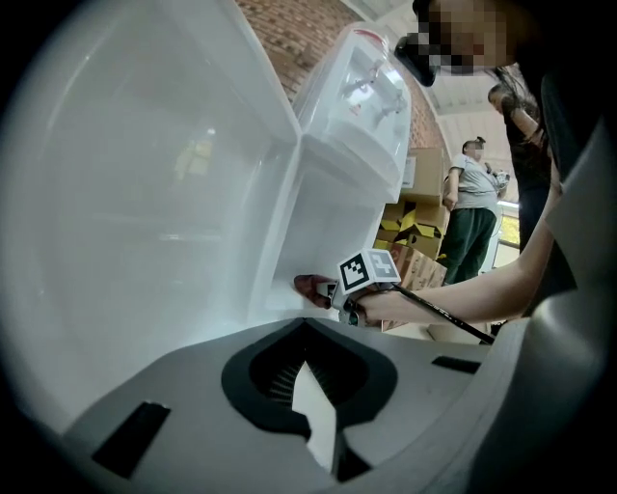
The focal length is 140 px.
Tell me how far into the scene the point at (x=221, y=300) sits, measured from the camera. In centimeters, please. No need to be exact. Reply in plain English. I'd say 18 centimeters.
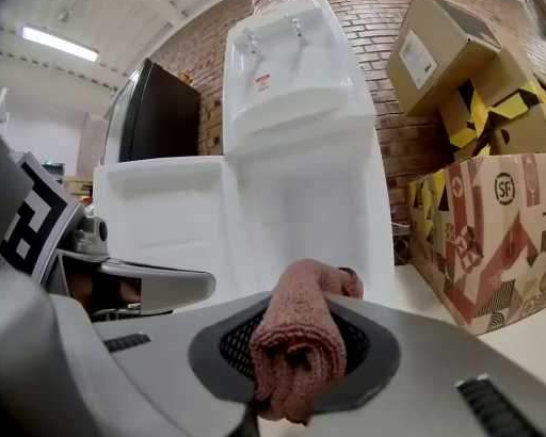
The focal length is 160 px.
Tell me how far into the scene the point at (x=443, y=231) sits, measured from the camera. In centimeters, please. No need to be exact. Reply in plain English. I'd say 24 centimeters.
